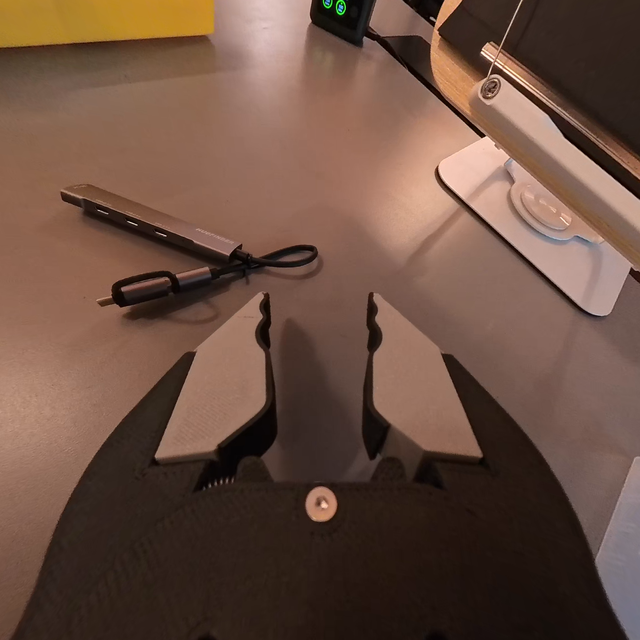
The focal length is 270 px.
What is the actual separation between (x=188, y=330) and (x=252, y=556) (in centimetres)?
13.7

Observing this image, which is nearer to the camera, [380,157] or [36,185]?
[36,185]

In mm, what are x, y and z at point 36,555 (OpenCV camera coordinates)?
(-114, 94, 108)

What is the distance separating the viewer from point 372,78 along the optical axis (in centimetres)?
34.0

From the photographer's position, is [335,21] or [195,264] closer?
[195,264]

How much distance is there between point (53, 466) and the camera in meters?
0.120

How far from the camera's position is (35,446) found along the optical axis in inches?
4.77

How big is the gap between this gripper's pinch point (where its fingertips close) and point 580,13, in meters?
0.236

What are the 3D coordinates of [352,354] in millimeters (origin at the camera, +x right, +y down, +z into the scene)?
(22, 23, 179)

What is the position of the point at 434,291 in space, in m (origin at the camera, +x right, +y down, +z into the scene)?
(0.094, -0.024, 0.221)

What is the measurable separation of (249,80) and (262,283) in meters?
0.239

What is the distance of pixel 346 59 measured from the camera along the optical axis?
342 mm

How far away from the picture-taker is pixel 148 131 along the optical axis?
0.699 feet

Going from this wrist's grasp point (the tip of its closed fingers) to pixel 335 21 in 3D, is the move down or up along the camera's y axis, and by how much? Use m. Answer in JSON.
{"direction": "up", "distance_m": 0.372}

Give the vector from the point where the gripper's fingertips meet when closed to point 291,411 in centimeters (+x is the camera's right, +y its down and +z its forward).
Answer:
(-1.6, 6.7, 0.2)

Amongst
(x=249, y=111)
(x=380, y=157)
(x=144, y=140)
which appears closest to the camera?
(x=144, y=140)

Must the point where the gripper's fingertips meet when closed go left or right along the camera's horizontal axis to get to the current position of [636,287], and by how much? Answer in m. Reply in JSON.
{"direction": "right", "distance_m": 0.350}

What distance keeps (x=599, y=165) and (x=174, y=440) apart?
277mm

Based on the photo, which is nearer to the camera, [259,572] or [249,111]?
[259,572]

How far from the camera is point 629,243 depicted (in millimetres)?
175

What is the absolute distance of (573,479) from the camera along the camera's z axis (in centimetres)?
18.2

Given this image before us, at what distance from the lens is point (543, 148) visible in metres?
0.174

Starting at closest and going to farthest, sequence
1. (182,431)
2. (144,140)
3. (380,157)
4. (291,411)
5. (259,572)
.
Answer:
(259,572) < (182,431) < (291,411) < (144,140) < (380,157)

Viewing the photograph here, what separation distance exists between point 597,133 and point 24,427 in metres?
0.360

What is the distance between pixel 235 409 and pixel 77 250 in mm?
165

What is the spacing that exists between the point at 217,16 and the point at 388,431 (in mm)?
465

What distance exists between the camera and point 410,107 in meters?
0.334
